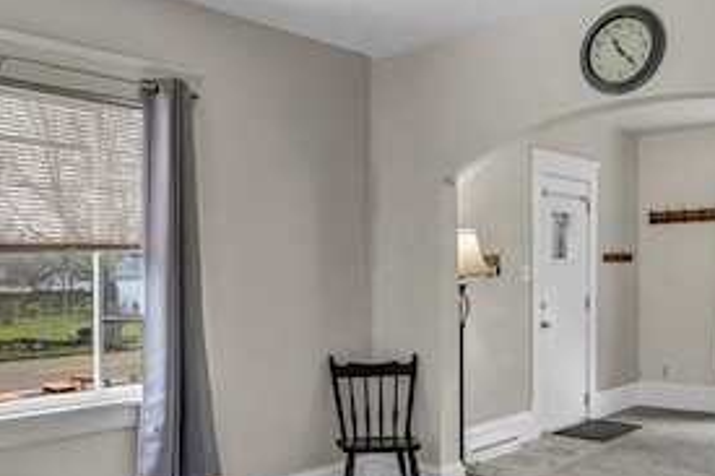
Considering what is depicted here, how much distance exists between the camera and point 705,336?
720 centimetres

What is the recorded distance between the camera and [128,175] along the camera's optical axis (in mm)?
3478

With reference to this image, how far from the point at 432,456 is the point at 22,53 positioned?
2.90 m

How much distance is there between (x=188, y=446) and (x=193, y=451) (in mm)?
34

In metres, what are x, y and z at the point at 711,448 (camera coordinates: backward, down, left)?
(-5.62, 1.55, -2.57)

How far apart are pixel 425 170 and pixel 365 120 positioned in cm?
52

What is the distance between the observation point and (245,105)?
13.1 ft

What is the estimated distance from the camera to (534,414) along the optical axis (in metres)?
6.03

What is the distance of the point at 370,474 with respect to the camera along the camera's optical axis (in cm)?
442

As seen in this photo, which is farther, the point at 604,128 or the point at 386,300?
the point at 604,128

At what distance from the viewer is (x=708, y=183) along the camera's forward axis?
728 centimetres

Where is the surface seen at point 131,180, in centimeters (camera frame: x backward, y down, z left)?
(-349, -24, 101)

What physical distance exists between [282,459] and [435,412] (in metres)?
0.91

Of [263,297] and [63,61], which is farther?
[263,297]

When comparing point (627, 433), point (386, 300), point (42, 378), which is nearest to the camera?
point (42, 378)

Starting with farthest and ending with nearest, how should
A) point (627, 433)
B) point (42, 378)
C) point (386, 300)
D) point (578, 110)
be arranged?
point (627, 433) > point (386, 300) > point (578, 110) > point (42, 378)

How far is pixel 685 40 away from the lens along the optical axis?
3.52 m

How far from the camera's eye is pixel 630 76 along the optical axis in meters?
3.63

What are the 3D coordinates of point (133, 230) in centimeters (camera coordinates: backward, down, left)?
(-346, -2, 100)

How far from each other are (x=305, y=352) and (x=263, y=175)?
3.21 feet

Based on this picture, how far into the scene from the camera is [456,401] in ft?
15.0

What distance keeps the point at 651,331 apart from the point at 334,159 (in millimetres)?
4537

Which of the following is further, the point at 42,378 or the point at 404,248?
the point at 404,248
